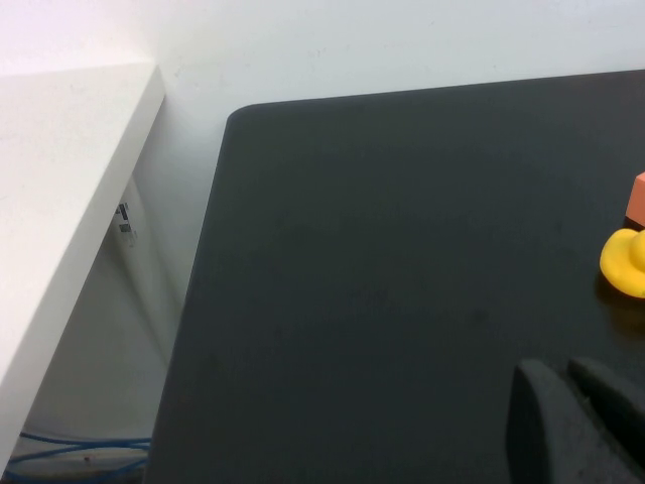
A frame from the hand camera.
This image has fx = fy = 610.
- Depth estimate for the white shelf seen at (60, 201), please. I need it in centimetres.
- 49.1 centimetres
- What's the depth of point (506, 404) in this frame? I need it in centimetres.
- 36.5 centimetres
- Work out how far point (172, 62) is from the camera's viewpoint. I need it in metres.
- 0.678 metres
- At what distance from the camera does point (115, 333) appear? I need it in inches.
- 35.3 inches
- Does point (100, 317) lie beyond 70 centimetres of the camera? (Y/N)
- Y
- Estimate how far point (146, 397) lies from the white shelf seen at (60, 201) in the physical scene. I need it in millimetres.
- 579 millimetres
